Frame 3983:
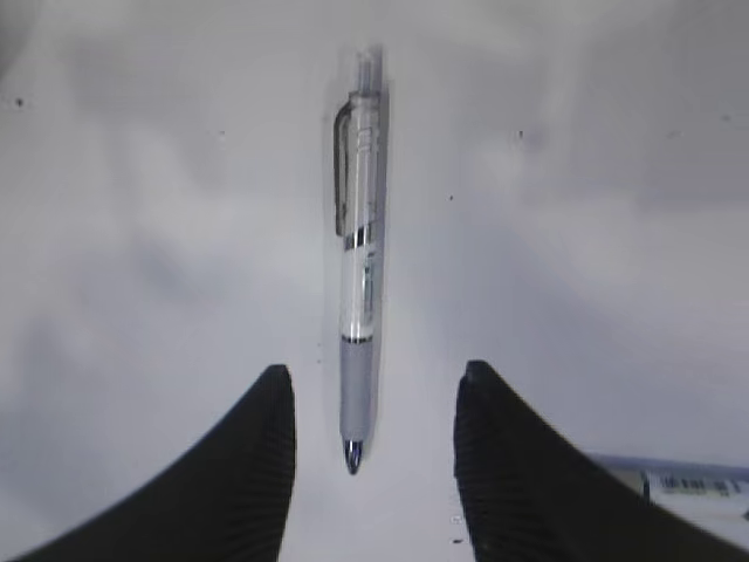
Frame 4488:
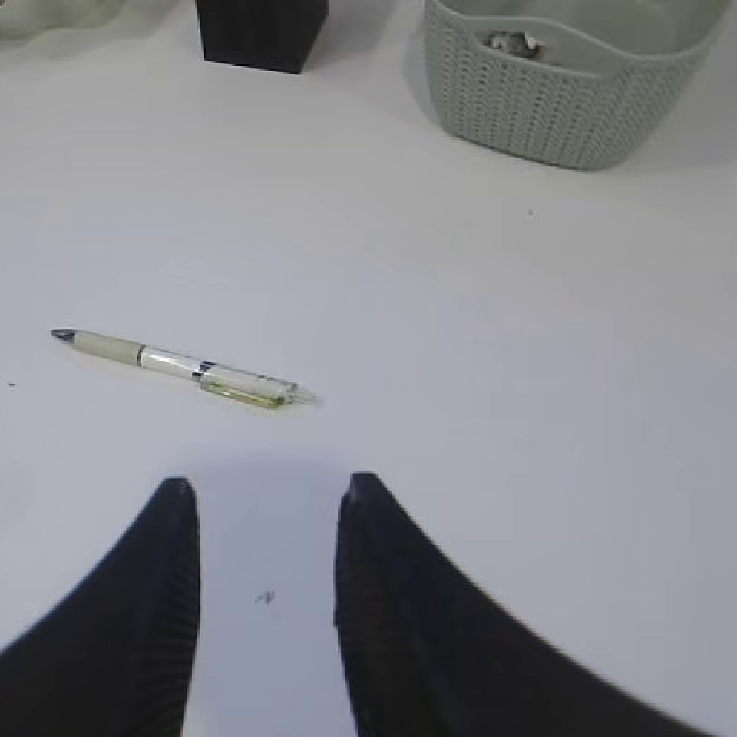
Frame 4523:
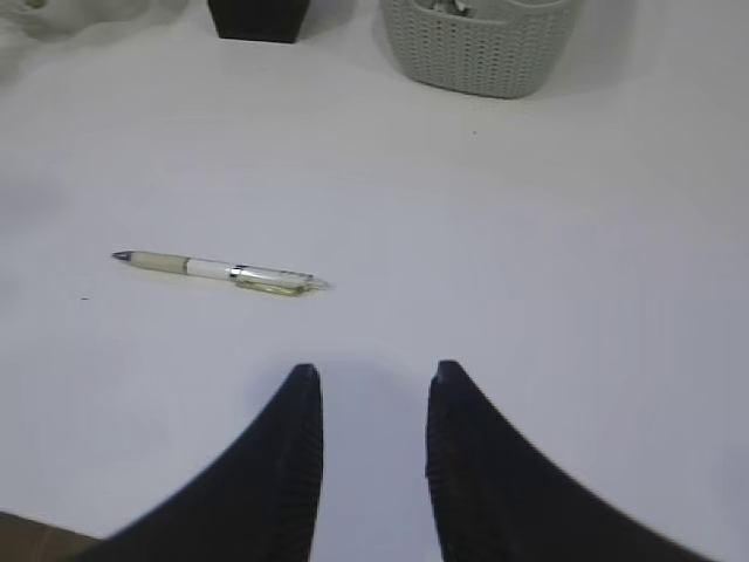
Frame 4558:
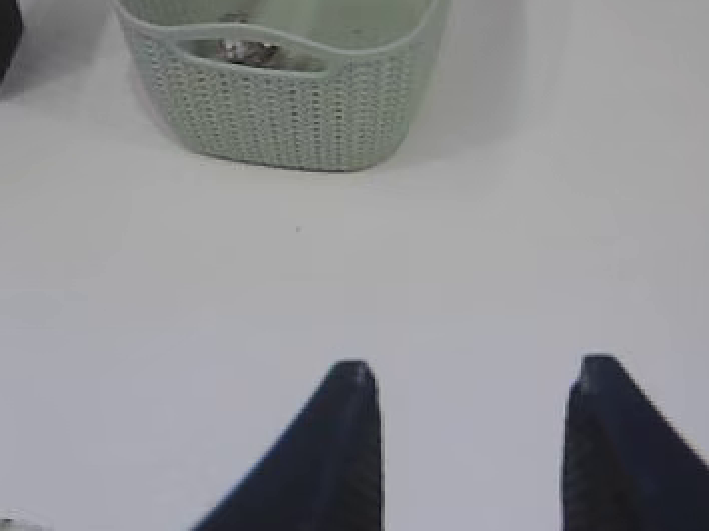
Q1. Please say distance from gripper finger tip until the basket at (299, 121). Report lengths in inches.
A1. ~14.3 inches

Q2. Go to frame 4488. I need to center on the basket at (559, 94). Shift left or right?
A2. right

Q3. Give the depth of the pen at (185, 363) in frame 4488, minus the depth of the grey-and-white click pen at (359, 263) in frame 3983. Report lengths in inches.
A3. 7.3 inches

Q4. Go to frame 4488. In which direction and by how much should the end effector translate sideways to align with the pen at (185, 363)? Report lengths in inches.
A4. 1.4 inches to the left

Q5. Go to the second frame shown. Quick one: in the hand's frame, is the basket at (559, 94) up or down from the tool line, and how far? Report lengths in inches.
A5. 1.0 inches up

